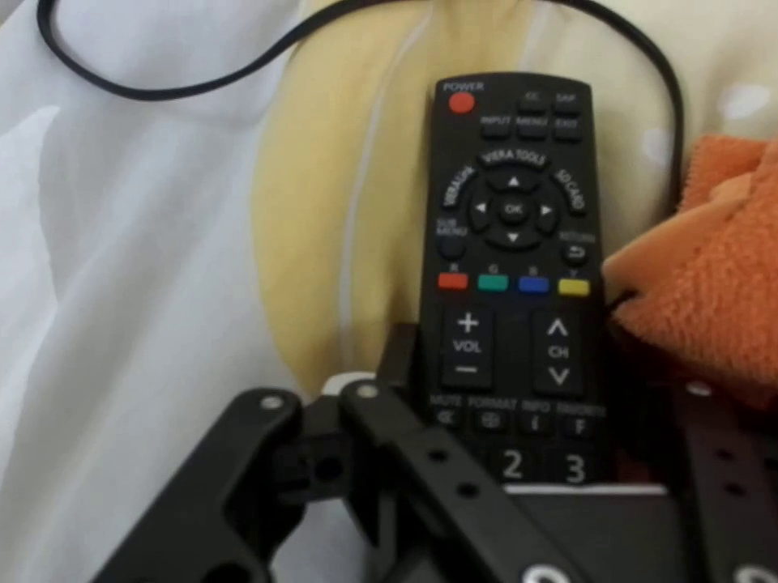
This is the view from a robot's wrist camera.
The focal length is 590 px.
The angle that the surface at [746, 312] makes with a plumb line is 56 degrees.
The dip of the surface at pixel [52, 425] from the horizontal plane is 0 degrees.
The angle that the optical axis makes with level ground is 66 degrees.
